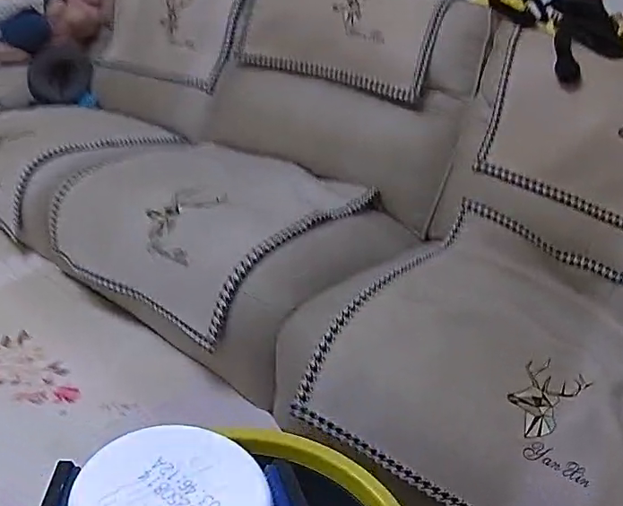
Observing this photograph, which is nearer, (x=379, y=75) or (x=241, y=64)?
(x=379, y=75)

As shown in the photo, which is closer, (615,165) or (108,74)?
(615,165)

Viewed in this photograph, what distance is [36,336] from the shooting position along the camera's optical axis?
1.11m

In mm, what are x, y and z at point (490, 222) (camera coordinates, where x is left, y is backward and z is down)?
(-401, -1185, -78)

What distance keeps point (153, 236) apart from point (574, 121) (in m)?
0.94

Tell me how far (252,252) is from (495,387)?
0.48 metres

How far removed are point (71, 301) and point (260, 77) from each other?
81.6 centimetres

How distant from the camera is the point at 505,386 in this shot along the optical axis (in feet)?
2.57

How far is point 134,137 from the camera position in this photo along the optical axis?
156.4cm

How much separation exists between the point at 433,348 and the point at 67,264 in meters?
0.88

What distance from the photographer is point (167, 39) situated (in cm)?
170.0

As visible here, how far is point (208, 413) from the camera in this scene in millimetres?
994

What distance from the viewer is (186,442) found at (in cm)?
10.0

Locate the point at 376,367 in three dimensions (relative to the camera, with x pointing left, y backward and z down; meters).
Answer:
(-0.102, -0.819, 0.167)

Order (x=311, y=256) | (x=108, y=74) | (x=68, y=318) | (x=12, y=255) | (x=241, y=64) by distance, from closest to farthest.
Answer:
(x=311, y=256) → (x=68, y=318) → (x=12, y=255) → (x=241, y=64) → (x=108, y=74)

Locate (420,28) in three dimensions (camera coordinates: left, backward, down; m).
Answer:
(-0.293, -1.271, -0.552)

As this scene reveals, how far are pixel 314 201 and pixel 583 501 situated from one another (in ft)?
2.63

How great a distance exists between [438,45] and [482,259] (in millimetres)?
522

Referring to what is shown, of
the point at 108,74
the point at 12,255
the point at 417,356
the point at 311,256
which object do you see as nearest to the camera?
the point at 417,356

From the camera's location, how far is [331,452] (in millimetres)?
371

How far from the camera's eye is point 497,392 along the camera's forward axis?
0.77 meters

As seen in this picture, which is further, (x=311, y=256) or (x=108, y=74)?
(x=108, y=74)

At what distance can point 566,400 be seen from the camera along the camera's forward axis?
2.534 ft
